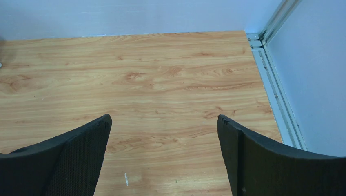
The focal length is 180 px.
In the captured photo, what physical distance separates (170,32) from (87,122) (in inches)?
13.98

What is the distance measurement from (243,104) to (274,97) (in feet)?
0.360

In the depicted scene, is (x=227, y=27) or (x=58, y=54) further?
(x=227, y=27)

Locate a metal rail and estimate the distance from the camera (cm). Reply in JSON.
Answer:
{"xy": [273, 81], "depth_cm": 51.9}

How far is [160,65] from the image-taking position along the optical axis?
501mm

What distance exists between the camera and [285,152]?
7.0cm

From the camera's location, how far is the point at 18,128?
411 mm

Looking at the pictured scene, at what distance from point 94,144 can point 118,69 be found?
0.401m

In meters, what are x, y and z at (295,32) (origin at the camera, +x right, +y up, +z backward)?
(0.340, 0.177, -0.475)

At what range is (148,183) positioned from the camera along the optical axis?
1.229ft

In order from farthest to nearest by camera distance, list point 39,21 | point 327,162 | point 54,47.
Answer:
point 54,47 > point 39,21 > point 327,162

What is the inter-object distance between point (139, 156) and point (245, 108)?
29.1 centimetres

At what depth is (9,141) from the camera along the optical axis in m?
0.398

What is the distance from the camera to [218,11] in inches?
19.52

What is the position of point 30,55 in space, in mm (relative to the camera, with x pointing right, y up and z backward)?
(-404, 119, -497)

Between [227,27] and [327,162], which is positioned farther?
[227,27]

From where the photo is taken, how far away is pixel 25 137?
0.403 meters

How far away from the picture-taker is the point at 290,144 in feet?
1.435
